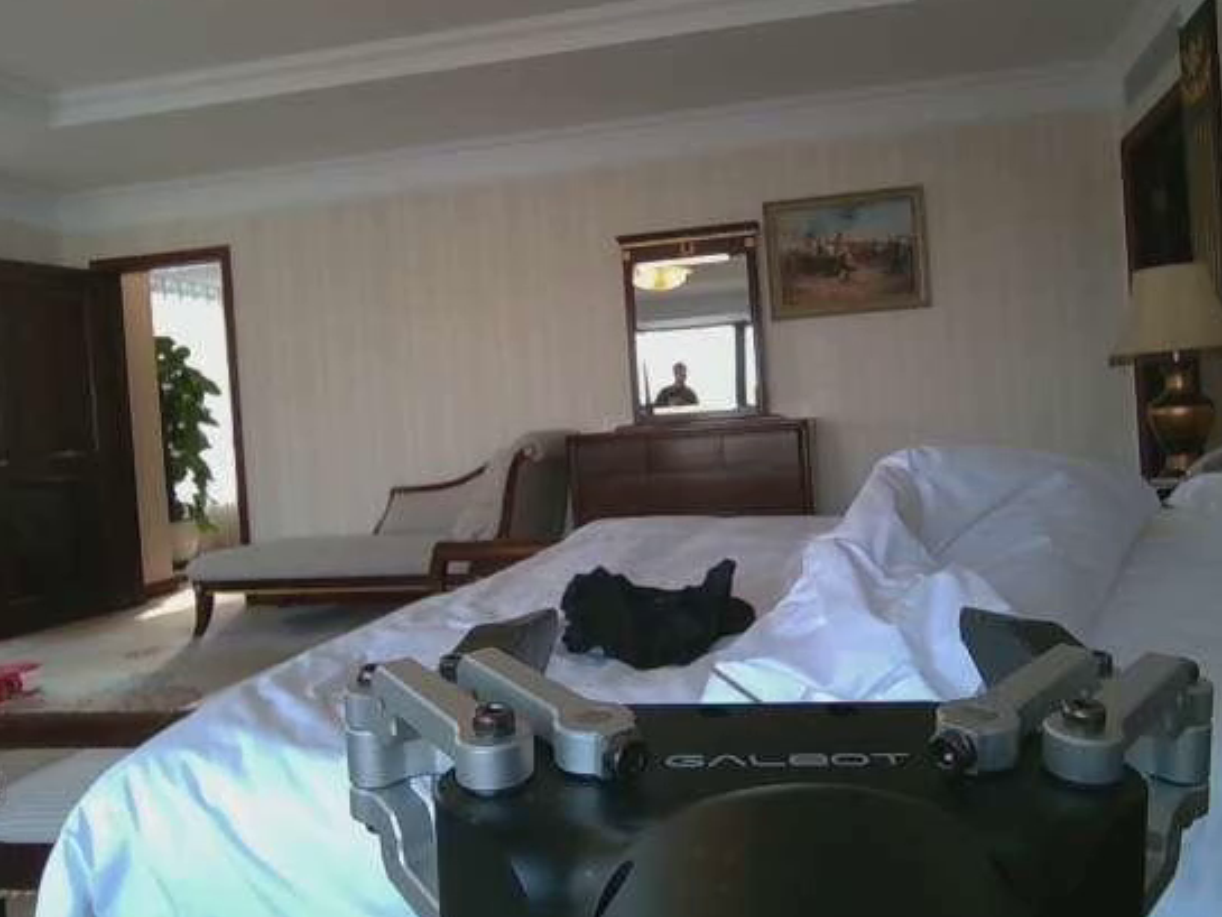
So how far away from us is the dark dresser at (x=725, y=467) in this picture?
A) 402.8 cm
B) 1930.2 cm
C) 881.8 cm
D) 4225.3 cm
A
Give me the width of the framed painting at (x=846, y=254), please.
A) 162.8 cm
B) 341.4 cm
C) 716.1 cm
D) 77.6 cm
D
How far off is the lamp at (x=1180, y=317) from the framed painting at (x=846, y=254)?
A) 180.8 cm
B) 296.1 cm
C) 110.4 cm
A
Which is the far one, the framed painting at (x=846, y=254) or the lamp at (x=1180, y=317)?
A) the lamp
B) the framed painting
B
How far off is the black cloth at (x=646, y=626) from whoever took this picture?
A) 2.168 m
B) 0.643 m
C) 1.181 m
C
